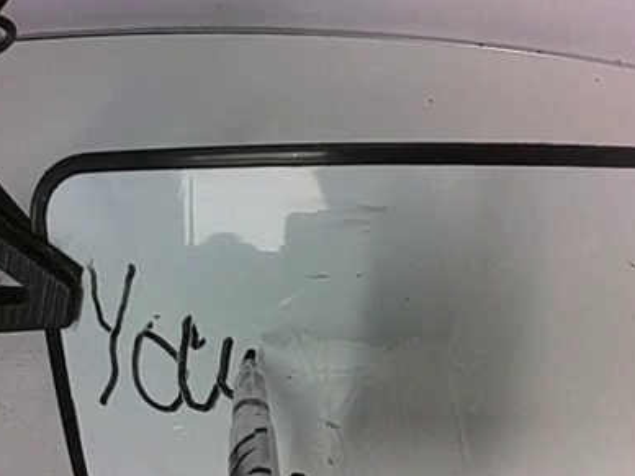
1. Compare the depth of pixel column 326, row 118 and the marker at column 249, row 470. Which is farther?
Pixel column 326, row 118 is farther.
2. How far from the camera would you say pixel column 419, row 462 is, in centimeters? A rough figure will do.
It's 17 centimeters away.
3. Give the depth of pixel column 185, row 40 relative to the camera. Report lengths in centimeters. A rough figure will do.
It's 61 centimeters away.
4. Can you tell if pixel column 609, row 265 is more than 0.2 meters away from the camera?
Nope.
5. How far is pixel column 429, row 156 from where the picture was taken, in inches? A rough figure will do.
It's roughly 6 inches from the lens.
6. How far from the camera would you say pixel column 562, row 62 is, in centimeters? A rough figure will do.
Depth: 51 centimeters.
